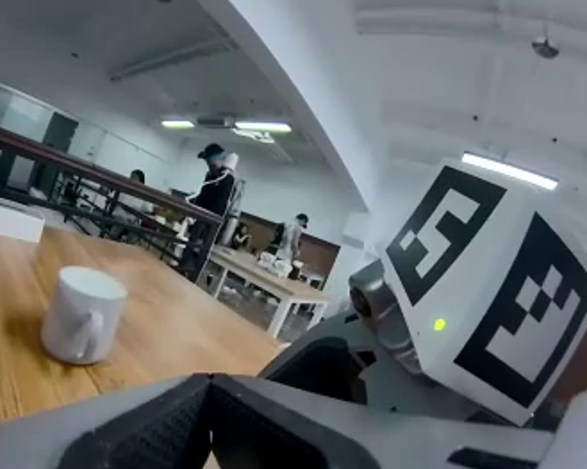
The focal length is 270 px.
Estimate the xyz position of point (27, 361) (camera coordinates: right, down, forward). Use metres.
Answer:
(-0.253, 0.131, 0.163)

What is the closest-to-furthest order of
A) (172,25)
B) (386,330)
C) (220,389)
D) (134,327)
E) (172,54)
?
(220,389)
(386,330)
(134,327)
(172,25)
(172,54)

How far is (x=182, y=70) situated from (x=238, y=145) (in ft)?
7.577

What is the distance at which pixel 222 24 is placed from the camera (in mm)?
1414

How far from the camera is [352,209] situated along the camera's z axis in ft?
16.626

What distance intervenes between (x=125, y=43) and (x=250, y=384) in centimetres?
563.5

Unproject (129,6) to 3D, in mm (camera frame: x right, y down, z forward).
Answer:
(-2033, -3352, 2664)

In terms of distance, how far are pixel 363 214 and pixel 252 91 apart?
2939mm

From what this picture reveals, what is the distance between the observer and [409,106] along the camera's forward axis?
369.4cm

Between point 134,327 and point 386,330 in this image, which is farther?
point 134,327

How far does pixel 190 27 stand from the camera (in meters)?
3.146

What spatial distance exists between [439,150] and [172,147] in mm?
5570

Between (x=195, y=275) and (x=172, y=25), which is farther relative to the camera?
(x=172, y=25)

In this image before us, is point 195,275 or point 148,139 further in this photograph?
point 148,139

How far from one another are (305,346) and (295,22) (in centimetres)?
233.9

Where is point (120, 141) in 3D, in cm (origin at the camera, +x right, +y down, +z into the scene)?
(-397.6, -232.2, 530.9)

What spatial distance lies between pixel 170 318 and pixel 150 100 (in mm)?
6831

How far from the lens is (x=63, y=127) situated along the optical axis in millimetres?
4540

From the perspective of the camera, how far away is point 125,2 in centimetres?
259.9

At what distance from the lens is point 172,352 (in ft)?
1.146

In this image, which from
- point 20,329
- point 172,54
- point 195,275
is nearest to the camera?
point 20,329

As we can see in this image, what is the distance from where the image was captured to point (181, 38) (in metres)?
3.404

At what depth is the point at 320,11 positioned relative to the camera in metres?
2.055
